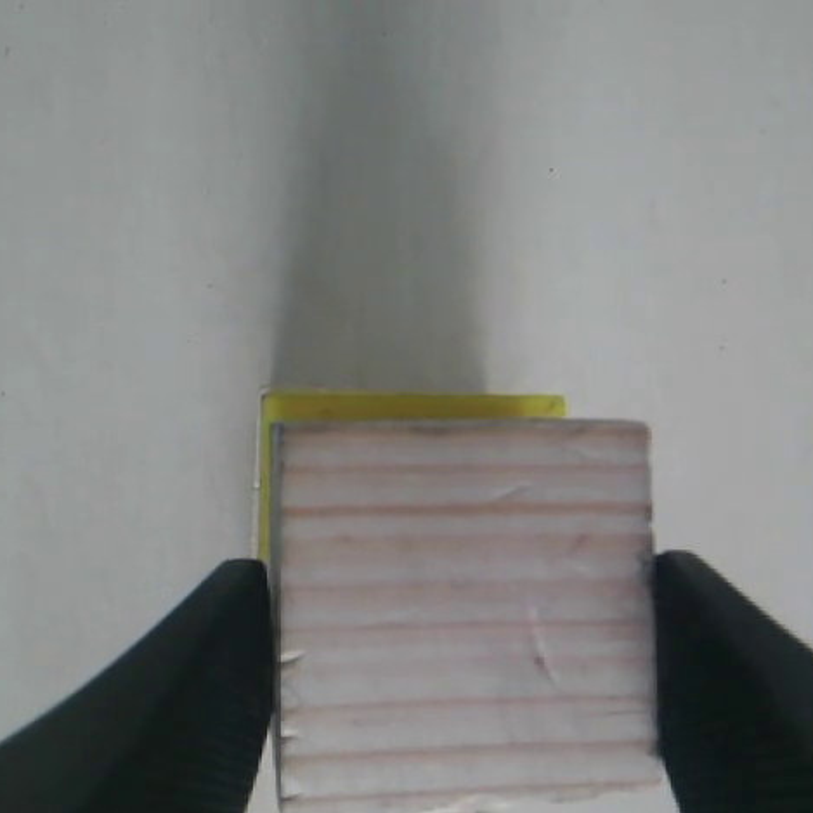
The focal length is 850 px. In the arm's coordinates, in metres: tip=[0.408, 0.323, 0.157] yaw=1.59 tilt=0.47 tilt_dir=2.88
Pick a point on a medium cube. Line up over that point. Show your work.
Medium cube: at (465, 598)
Spot straight below the gripper: (459, 621)
Error right in the image ~ -0.002 m
Error up in the image ~ 0.005 m
Image right, in the arm's axes = (cos(yaw), sin(yaw)) = (cos(1.59), sin(1.59)) = (-0.019, 1.000)
Image up, in the arm's axes = (-sin(yaw), cos(yaw)) = (-1.000, -0.019)
Move = error right * image right + error up * image up = -0.002 * (-0.019, 1.000) + 0.005 * (-1.000, -0.019) = (-0.005, -0.002) m
Goal = tip + move = (0.408, 0.323) + (-0.005, -0.002) = (0.403, 0.321) m
Length of the move = sqrt((-0.005)**2 + (-0.002)**2) = 0.005 m
Lined up to begin with (within 0.02 m)? 0.005 < 0.02, so yes
